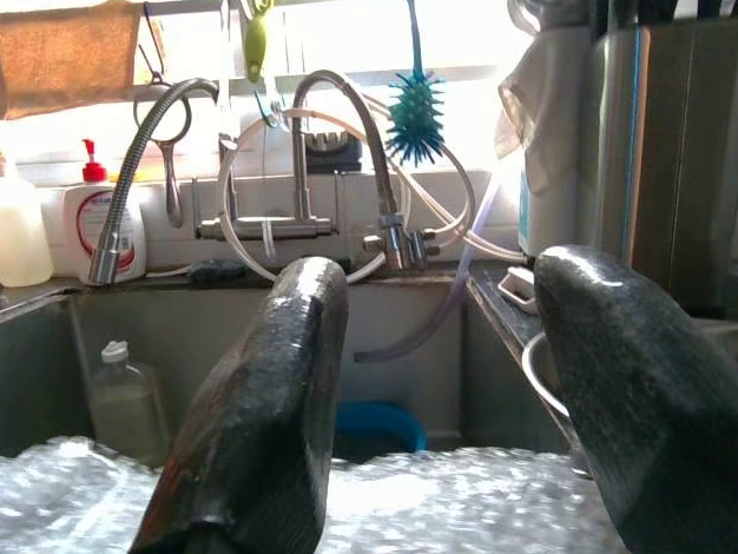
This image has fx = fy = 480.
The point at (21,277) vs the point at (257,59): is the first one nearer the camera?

Nope.

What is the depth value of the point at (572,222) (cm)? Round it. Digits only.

47

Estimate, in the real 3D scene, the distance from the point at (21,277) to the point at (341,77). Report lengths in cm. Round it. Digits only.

51

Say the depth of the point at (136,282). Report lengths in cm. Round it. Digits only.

63

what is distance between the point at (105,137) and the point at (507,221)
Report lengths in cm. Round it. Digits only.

59

